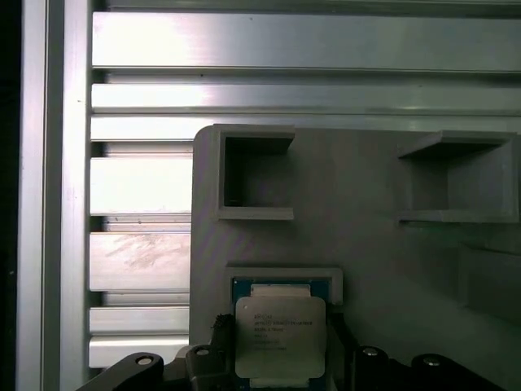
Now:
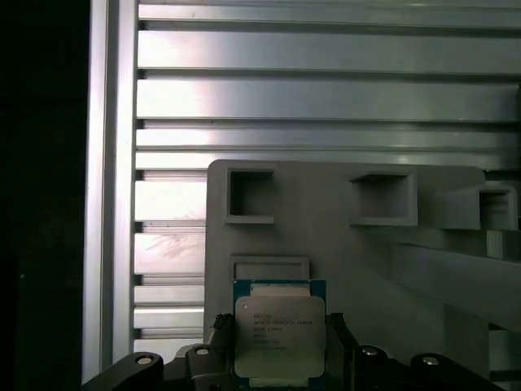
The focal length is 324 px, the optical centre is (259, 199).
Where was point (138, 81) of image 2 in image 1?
[95, 14]
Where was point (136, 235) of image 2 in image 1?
[92, 236]
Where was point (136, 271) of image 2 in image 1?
[92, 287]
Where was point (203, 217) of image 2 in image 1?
[187, 210]
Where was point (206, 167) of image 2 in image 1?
[192, 138]
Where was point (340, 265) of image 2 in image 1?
[385, 279]
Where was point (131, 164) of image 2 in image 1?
[85, 134]
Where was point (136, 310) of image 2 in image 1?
[92, 342]
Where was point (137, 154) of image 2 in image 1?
[94, 119]
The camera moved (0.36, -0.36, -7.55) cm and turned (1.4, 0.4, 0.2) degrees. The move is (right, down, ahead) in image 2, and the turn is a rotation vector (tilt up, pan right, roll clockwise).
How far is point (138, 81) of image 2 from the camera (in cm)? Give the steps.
In image 1: (95, 14)
Lens distortion: small
With the camera's turn undone = (95, 14) rotated by (-1.4, -0.4, -0.2) degrees = (94, 24)
Shift in y = 24 - 81 = -57 px
Pixels from centre = 24 - 199 = -175 px
Depth = (focal length * move down - pixels from centre * move ahead) / shift = (324 * (-0.36) - (-175) * (-7.55)) / (-57) = (-116.64 - 1321.25) / (-57) = -1437.89 / (-57) = 25.2 cm
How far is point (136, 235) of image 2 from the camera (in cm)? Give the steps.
In image 1: (92, 236)
Lens distortion: small
With the camera's turn undone = (92, 236) rotated by (-1.4, -0.4, -0.2) degrees = (89, 245)
Shift in x = 89 - 136 = -47 px
Pixels from centre = 89 - 259 = -170 px
Depth = (focal length * move right - pixels from centre * move ahead) / shift = (324 * 0.36 - (-170) * (-7.55)) / (-47) = (116.64 - 1283.5) / (-47) = -1166.86 / (-47) = 24.8 cm
